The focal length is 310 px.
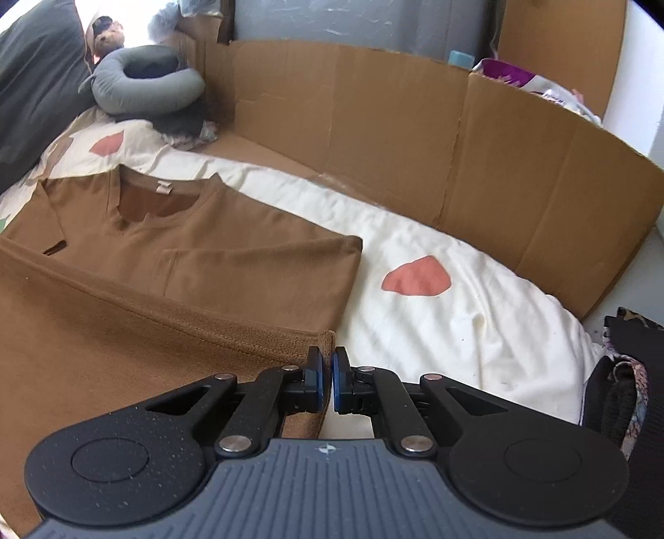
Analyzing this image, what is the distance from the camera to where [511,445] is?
50mm

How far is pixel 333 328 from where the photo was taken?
0.24 m

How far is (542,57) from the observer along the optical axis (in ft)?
1.13

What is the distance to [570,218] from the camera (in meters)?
0.23

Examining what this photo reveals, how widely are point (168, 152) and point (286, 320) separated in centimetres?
41.7

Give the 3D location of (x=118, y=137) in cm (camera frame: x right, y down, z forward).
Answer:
(-37.6, -25.8, 41.8)

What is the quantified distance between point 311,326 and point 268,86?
1.507ft

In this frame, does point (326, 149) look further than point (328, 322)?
Yes

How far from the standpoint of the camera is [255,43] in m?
0.43

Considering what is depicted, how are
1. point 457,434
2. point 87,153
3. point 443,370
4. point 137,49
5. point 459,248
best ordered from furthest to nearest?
point 137,49
point 87,153
point 459,248
point 443,370
point 457,434

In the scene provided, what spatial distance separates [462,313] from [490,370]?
0.06 metres

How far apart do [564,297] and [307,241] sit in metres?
0.29

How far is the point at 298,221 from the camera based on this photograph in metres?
0.32

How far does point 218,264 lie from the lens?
0.28 metres

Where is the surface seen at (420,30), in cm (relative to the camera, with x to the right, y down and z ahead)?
(13.4, -36.1, 32.3)

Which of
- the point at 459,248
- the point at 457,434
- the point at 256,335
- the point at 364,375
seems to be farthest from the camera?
the point at 459,248

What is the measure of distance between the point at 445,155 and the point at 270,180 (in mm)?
232

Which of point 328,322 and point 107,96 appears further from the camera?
point 107,96

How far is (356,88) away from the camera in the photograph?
353 millimetres

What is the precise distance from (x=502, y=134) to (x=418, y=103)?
10.9 cm

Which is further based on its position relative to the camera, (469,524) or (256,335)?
(256,335)

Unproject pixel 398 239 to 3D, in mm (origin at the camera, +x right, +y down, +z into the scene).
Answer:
(78, -45, 335)

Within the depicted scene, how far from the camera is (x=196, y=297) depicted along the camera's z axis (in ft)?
0.81
